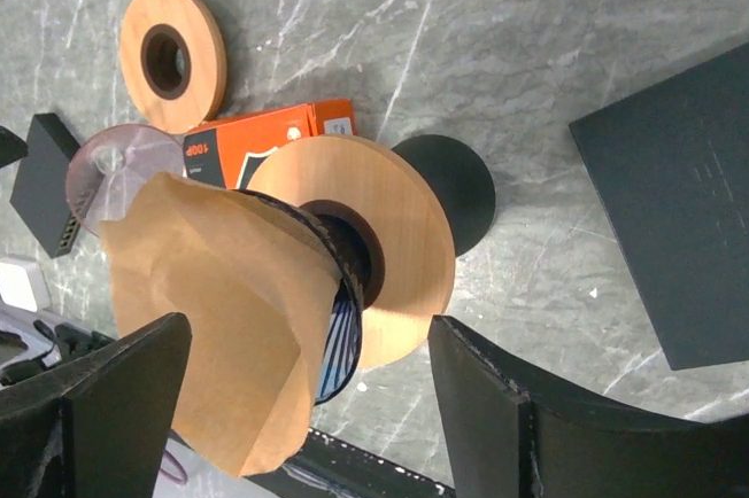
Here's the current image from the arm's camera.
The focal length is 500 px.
the brown paper filter near (216, 258) lateral displacement (inches):
left 1
